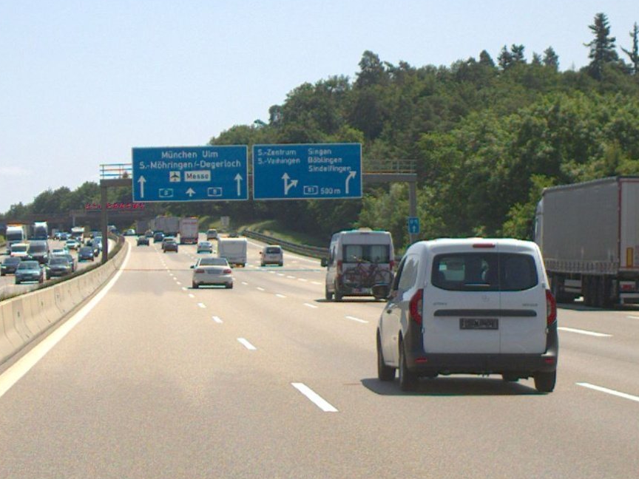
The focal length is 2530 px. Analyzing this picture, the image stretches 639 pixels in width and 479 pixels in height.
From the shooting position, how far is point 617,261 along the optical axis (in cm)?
7963

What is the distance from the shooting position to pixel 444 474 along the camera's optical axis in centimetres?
1836

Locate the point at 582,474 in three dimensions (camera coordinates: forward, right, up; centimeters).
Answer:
(1848, 190, -169)

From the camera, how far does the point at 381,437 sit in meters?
22.0

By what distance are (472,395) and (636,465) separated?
9.60 meters

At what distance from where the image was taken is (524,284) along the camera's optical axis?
27956mm

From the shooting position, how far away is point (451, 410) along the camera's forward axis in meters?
26.2

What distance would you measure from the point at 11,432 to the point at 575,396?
8.71 m

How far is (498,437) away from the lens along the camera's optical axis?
72.8 feet

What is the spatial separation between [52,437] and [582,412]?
657 cm

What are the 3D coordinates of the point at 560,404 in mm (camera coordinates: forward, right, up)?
(27130, 2569, -1745)

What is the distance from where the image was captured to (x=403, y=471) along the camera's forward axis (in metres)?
18.6

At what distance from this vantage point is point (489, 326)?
2801 centimetres

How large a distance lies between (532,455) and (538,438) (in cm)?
177

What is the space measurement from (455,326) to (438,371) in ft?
3.02

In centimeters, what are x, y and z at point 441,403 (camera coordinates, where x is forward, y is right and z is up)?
(2711, 129, -174)

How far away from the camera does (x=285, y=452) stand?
2015 centimetres

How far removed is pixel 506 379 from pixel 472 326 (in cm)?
122
